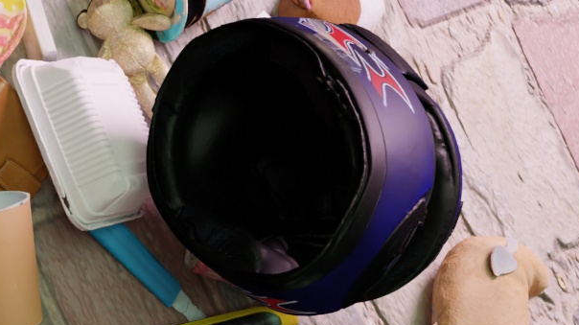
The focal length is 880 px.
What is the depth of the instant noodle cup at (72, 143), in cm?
85.7
